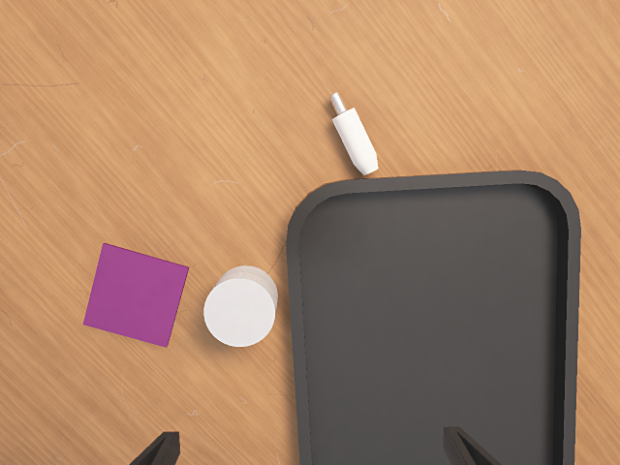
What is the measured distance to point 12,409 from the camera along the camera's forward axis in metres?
0.247

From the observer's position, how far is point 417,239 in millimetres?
237

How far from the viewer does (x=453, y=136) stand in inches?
9.16

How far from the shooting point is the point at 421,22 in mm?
225

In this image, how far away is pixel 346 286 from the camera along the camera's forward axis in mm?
239

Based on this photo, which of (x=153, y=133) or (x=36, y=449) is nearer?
(x=153, y=133)

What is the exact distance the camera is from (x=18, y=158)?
0.229 metres

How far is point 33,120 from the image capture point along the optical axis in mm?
227

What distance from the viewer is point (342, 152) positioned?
23.2 cm

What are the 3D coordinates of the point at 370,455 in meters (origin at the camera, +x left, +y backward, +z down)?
(-0.034, -0.253, 0.125)

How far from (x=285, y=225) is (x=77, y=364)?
5.33 inches

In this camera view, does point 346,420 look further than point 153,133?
Yes

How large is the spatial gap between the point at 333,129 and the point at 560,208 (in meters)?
0.122

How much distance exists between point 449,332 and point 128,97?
20.7 cm

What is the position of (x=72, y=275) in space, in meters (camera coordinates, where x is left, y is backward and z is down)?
(0.125, -0.238, 0.023)

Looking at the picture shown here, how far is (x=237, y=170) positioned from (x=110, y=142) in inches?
2.56

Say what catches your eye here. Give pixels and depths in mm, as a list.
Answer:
- tile (136,294): 238 mm
- cylinder (241,306): 214 mm
- tray (435,318): 243 mm
- plug (354,136): 219 mm
